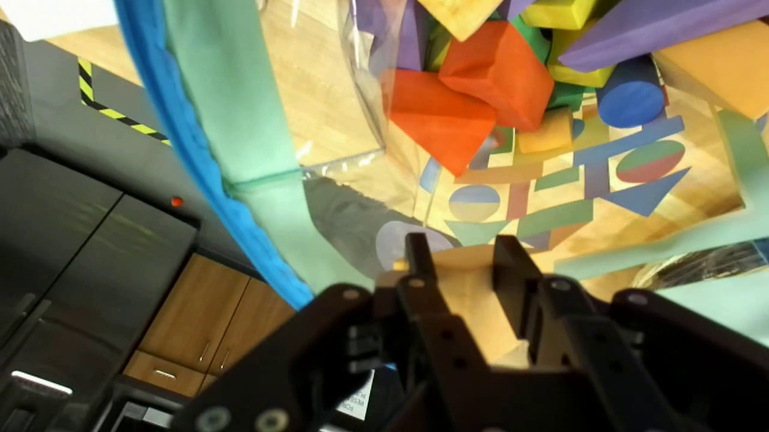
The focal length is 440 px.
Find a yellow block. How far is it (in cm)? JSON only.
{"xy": [714, 66], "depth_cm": 23.9}
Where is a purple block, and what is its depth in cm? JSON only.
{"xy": [644, 26], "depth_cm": 22.8}
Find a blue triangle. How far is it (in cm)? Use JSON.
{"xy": [639, 198], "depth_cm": 28.7}
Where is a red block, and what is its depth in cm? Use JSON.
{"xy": [492, 69], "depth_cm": 25.5}
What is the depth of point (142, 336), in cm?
208.1
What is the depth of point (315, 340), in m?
0.099
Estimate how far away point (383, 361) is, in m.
0.121
